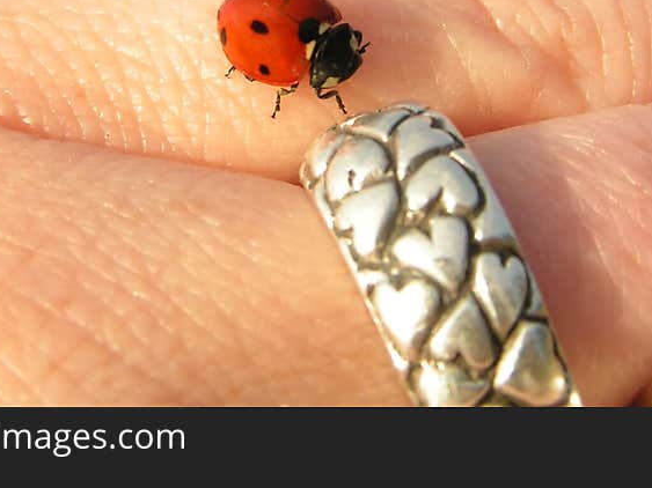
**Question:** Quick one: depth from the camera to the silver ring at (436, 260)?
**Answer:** Approx. 0.078 m

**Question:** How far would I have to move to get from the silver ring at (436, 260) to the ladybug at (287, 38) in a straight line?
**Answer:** Approx. 0.017 m

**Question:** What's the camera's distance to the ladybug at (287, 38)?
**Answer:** Approx. 0.089 m

